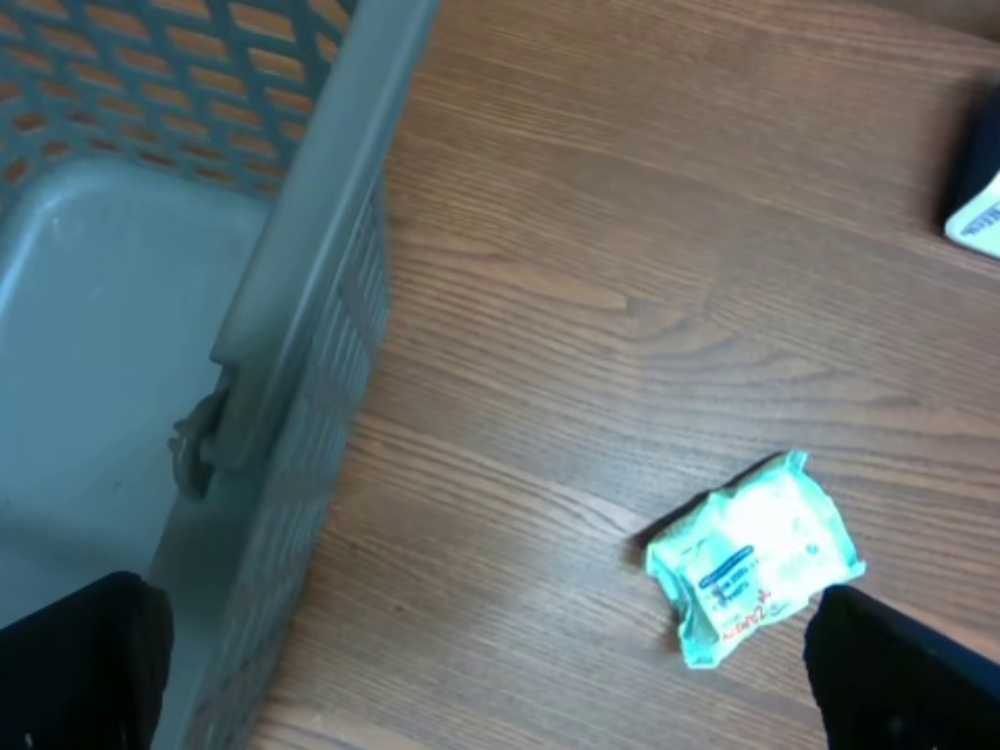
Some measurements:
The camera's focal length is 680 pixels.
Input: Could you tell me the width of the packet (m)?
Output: 0.074 m
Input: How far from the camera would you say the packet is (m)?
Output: 0.367 m
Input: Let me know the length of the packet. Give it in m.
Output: 0.104 m
